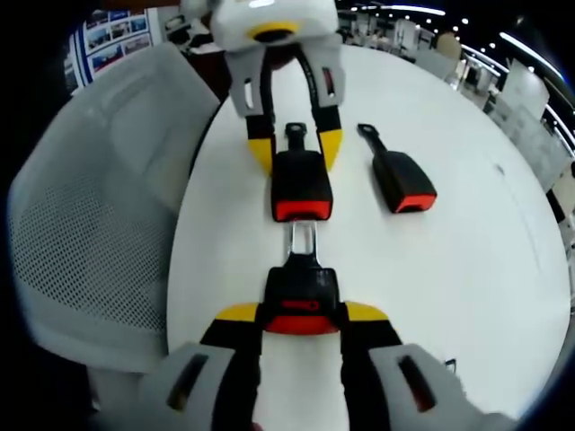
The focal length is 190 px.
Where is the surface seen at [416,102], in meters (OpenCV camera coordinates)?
(0.311, -0.298, 0.337)

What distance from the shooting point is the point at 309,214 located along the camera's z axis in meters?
0.15

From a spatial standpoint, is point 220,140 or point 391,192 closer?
point 391,192

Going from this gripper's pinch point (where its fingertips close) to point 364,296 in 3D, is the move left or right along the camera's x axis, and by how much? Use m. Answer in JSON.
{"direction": "right", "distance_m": 0.050}

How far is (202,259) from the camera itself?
148 mm

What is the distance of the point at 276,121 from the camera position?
0.25m

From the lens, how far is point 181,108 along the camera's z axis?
22.3 cm

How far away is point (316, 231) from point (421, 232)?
107 millimetres

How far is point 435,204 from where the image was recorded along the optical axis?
174mm

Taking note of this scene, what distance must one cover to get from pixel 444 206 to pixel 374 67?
2.250 ft

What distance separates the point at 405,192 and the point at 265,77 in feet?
0.50

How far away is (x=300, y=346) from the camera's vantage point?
11.4cm

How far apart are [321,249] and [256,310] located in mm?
76

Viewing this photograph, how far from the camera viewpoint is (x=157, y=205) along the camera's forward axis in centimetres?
17.3

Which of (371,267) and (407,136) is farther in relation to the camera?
(407,136)

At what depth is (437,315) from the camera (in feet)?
0.38

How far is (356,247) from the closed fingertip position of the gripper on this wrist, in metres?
0.07

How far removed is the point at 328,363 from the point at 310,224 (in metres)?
0.12

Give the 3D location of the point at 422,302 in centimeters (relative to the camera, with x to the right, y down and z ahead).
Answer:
(11.0, 6.9, 12.3)

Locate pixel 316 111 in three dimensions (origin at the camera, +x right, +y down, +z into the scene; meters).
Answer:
(0.019, -0.088, 0.136)

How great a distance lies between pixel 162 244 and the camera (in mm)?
166

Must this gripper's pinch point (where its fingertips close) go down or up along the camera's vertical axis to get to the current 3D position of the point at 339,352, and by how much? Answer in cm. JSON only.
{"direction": "down", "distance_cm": 3.3}

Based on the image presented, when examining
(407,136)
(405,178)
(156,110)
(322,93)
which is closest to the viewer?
(322,93)

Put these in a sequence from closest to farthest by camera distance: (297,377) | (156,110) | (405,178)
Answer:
1. (297,377)
2. (405,178)
3. (156,110)

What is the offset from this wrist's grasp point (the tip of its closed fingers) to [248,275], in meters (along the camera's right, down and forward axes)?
(-0.039, -0.019, 0.017)

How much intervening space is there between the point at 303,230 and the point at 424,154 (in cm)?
22.0

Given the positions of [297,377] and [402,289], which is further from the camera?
[402,289]
